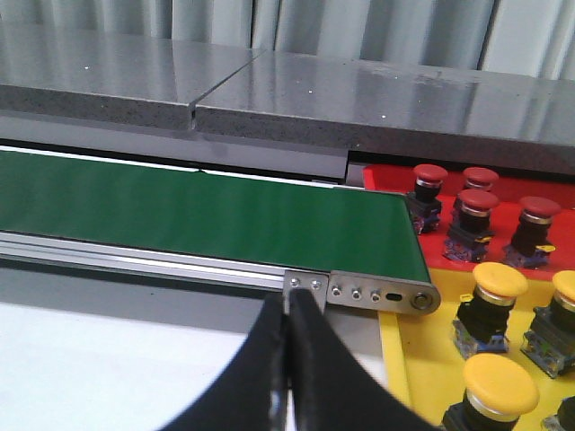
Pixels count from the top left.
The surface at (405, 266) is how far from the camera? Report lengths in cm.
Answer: 33.8 centimetres
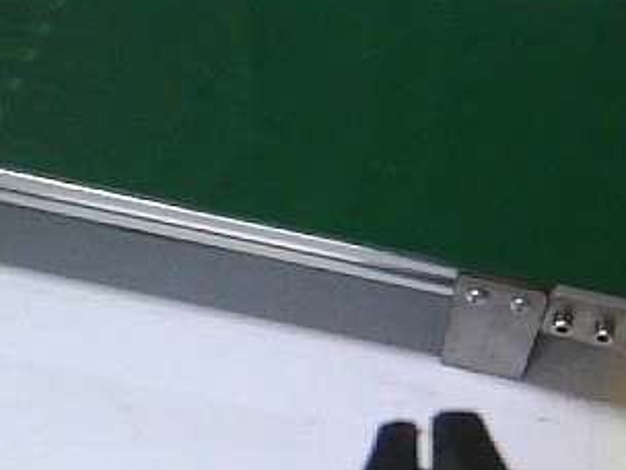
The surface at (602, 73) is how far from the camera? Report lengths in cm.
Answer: 39.6 centimetres
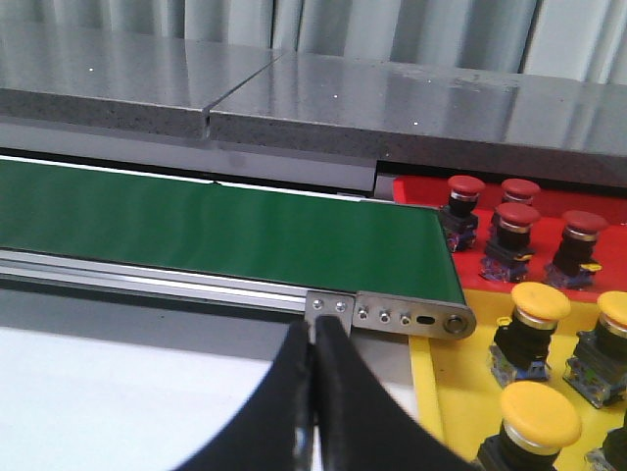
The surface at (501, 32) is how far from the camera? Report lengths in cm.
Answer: 118.0 centimetres
